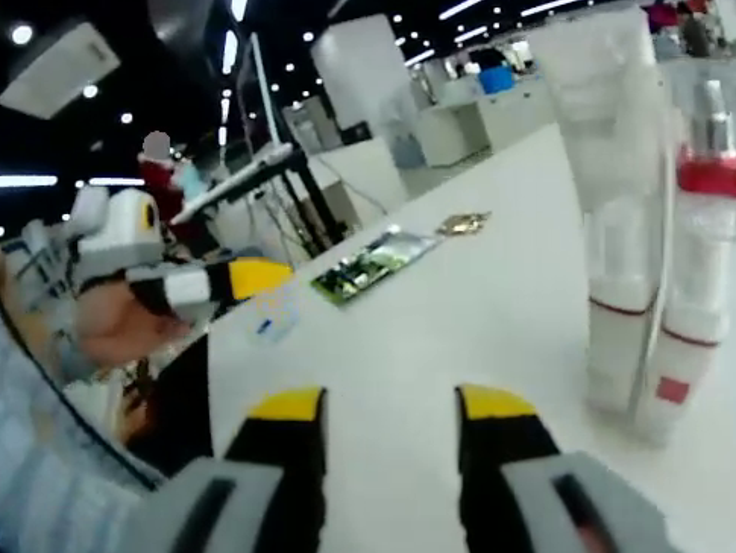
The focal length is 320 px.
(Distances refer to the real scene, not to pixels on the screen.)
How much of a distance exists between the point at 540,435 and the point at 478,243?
296 millimetres

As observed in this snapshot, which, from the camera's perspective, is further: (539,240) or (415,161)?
(415,161)

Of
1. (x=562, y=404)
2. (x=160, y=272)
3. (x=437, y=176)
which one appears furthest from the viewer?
(x=437, y=176)

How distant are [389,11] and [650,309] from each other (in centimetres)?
562.3

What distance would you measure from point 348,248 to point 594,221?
425mm

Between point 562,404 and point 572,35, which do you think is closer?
point 572,35

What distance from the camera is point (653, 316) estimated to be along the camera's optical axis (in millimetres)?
84

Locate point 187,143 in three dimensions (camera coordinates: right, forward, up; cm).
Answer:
(-278.8, 397.3, 192.4)

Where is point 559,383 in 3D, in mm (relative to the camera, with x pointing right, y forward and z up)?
(116, 164, -69)

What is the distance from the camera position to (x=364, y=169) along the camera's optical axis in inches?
83.37

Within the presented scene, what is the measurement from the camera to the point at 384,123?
3.878m

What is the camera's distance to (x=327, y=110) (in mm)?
4537

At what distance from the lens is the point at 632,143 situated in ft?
0.265

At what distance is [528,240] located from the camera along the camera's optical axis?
1.012ft

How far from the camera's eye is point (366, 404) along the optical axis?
223mm

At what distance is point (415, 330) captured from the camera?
272mm

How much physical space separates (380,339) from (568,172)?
391 mm

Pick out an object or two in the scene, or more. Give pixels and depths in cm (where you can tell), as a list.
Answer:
- red collar [717,175]
- tall white tube [606,190]: 9.9 cm
